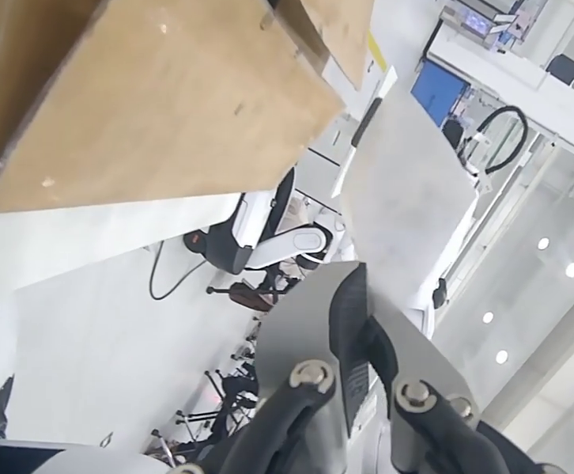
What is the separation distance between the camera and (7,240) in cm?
38.7

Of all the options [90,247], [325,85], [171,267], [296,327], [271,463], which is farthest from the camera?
[171,267]

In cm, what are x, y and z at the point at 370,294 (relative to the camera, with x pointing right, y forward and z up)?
(2.7, 12.1, -1.9)

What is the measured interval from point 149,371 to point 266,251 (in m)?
1.265

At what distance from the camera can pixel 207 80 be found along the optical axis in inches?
7.67

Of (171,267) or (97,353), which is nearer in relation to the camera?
(97,353)

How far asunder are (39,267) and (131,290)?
5.864 feet

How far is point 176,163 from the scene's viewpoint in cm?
23.0

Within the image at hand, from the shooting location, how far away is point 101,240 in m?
0.514

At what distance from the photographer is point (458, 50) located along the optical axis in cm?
499.3

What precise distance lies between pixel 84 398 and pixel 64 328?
0.615 meters

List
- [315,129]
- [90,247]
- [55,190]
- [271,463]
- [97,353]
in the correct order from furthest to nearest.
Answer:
[97,353]
[90,247]
[315,129]
[55,190]
[271,463]

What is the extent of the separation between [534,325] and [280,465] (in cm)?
655.7

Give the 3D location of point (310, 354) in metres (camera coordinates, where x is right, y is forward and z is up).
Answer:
(0.006, 0.098, -0.031)

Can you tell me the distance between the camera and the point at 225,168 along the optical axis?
0.292 metres

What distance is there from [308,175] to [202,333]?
63.62 inches

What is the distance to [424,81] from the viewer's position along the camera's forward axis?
217.64 inches

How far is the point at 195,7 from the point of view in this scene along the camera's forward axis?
152 mm

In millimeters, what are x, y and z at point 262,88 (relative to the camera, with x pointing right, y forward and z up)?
(-13, 246, 88)

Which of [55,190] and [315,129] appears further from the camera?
[315,129]

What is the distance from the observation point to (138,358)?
8.295 ft

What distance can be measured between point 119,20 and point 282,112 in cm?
17.4
